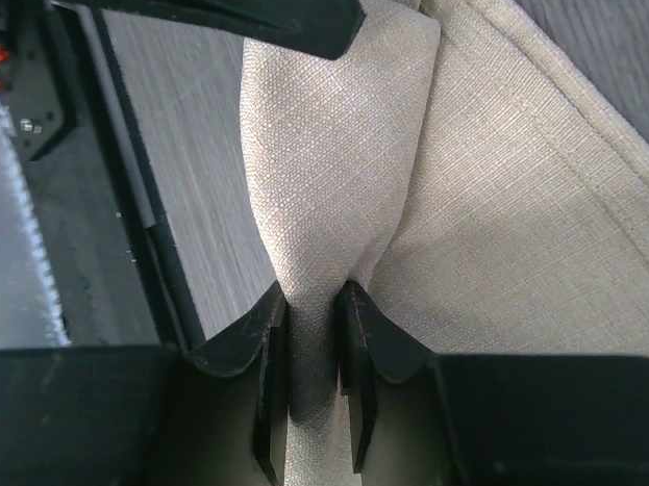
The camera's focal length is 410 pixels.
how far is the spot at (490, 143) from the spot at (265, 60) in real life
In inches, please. That's roughly 2.7 inches.
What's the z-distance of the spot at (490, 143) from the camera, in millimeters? Maybe 119 millimeters.
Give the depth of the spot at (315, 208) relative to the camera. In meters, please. 0.114 meters or so.
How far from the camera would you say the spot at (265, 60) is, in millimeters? Estimated at 109 millimeters.
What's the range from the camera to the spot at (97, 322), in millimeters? That's 266 millimeters.
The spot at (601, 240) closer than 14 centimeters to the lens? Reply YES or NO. YES
